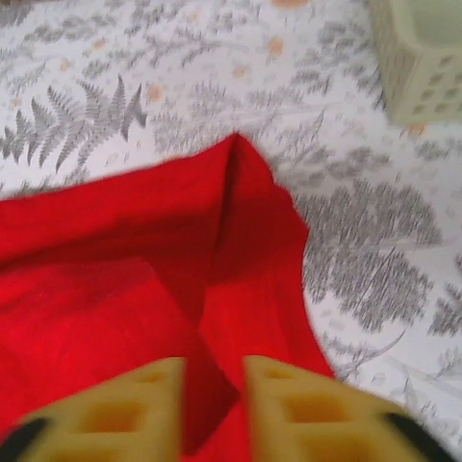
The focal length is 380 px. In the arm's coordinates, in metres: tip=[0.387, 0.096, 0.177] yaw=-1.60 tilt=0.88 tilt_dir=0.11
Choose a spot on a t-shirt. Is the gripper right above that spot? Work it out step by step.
T-shirt: at (91, 289)
Spot straight below the gripper: (255, 389)
Offset right in the image ≈ -0.105 m
Offset up in the image ≈ 0.065 m
Image right, in the arm's axes = (cos(yaw), sin(yaw)) = (cos(-1.60), sin(-1.60)) = (-0.029, -1.000)
Image up, in the arm's axes = (-sin(yaw), cos(yaw)) = (1.000, -0.029)
Move = offset right × image right + offset up × image up = -0.105 × (-0.029, -1.000) + 0.065 × (1.000, -0.029) = (0.068, 0.103) m
New position = tip + move = (0.387, 0.096) + (0.068, 0.103) = (0.455, 0.199) m
Length of the move = √(0.068² + 0.103²) = 0.123 m
Lined up (within 0.02 m)? 0.123 ≥ 0.02, so no
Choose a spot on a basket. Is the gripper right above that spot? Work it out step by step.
Basket: at (448, 58)
Spot straight below the gripper: (255, 389)
Offset right in the image ≈ 0.129 m
Offset up in the image ≈ 0.173 m
Image right, in the arm's axes = (cos(yaw), sin(yaw)) = (cos(-1.60), sin(-1.60)) = (-0.029, -1.000)
Image up, in the arm's axes = (-sin(yaw), cos(yaw)) = (1.000, -0.029)
Move = offset right × image right + offset up × image up = 0.129 × (-0.029, -1.000) + 0.173 × (1.000, -0.029) = (0.169, -0.134) m
New position = tip + move = (0.387, 0.096) + (0.169, -0.134) = (0.556, -0.038) m
Length of the move = √(0.169² + (-0.134)²) = 0.216 m
Lined up (within 0.02 m)? 0.216 ≥ 0.02, so no
